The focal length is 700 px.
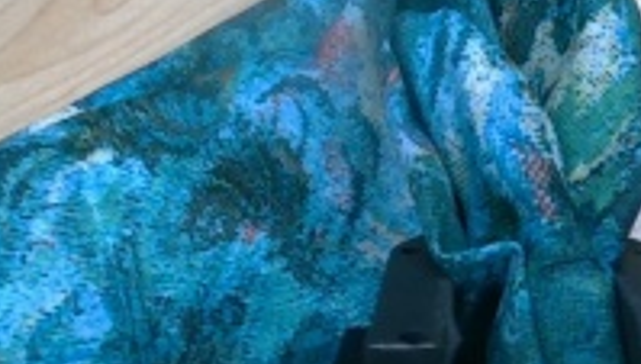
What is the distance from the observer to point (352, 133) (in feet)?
0.348

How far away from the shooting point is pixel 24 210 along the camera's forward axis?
0.113m

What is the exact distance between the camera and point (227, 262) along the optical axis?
104mm

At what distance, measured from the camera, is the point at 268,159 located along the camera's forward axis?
0.357ft

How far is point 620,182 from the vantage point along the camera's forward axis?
0.082m

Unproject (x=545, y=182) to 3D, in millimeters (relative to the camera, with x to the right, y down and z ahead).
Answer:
(27, 0, 82)

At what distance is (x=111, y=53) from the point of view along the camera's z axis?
0.158m

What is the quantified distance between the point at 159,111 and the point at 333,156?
0.031 meters

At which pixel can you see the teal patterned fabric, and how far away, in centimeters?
[542,191], 8.2 centimeters

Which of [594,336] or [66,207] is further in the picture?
[66,207]

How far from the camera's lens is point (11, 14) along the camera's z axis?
170mm

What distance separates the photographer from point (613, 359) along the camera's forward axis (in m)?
0.076

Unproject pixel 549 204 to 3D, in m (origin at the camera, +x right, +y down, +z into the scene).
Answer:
(0.028, 0.003, 0.082)

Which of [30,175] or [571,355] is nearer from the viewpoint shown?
[571,355]

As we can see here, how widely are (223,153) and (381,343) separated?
0.157 feet
